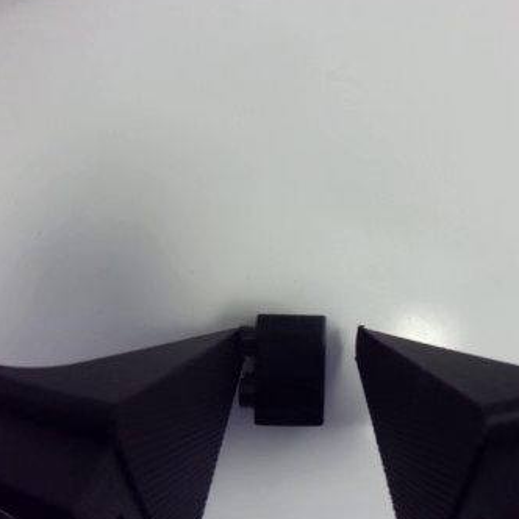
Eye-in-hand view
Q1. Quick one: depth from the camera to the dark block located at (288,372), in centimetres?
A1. about 10.7 centimetres

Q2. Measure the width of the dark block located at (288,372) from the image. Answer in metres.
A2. about 0.022 metres

